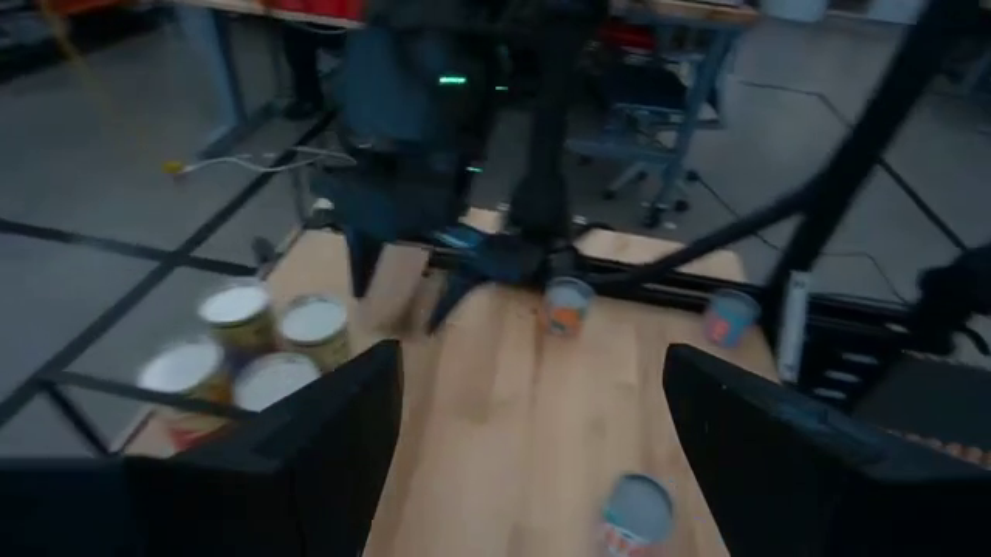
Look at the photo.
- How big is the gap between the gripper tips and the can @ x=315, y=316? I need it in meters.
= 0.434
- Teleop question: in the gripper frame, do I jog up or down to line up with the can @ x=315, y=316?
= down
